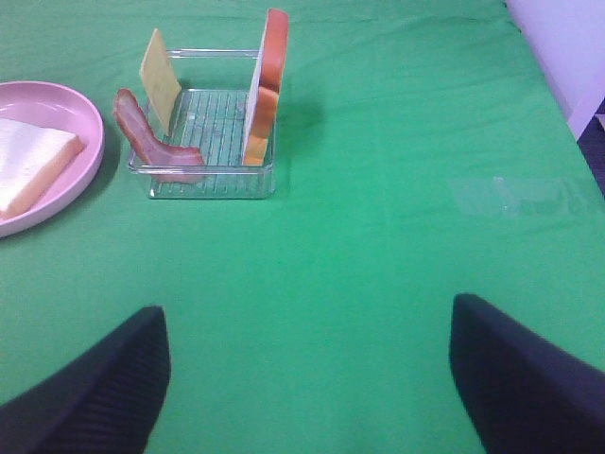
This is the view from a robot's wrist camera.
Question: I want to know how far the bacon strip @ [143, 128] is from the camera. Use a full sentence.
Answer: In this image, the depth of the bacon strip @ [143, 128] is roughly 45.0 cm.

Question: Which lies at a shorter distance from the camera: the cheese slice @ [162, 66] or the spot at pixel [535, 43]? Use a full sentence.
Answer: In the depth comparison of the cheese slice @ [162, 66] and the spot at pixel [535, 43], the closer one is the cheese slice @ [162, 66].

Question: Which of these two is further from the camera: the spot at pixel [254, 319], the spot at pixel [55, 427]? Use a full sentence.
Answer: Of the spot at pixel [254, 319] and the spot at pixel [55, 427], the one with the larger depth is the spot at pixel [254, 319].

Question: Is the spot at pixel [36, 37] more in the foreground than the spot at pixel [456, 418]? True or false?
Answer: False.

